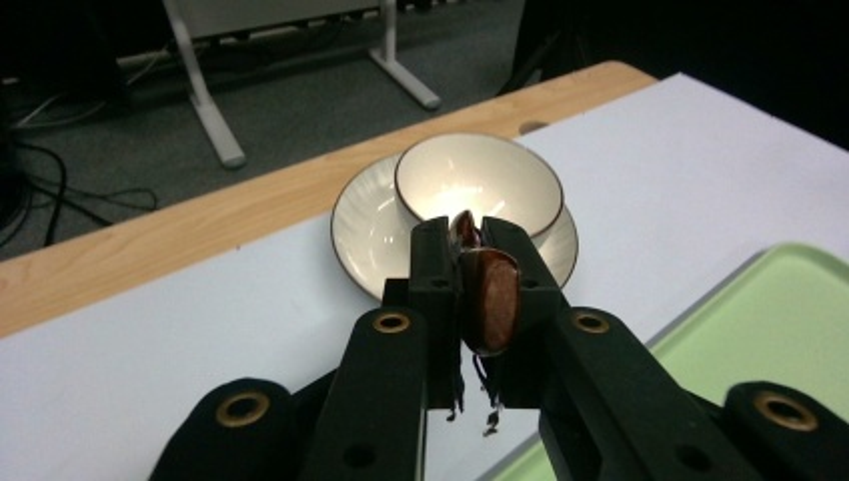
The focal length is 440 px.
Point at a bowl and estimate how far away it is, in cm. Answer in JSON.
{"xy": [463, 171], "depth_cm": 33.1}
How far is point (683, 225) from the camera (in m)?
0.38
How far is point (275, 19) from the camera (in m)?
1.53
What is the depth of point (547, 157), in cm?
43.5
